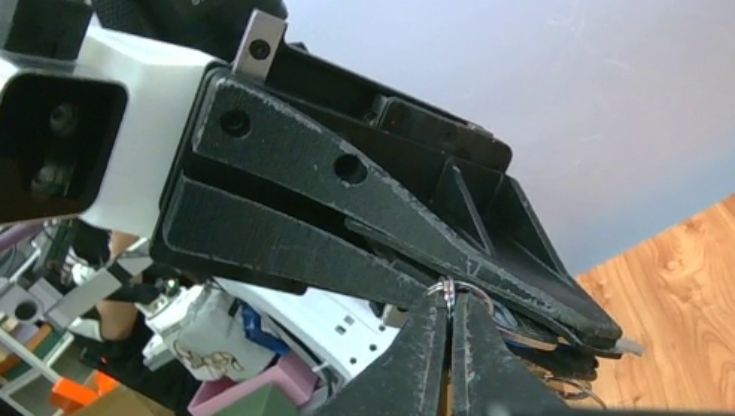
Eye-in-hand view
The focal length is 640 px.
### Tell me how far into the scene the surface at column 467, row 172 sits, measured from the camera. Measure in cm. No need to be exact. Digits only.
21

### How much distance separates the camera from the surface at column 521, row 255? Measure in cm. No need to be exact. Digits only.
18

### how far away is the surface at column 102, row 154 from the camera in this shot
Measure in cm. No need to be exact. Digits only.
19

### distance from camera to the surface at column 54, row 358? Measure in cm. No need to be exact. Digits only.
373

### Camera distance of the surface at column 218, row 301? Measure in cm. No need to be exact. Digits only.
85

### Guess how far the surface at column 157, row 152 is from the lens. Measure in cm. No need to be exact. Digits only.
20

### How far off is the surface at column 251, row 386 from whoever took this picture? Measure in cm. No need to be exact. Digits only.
89

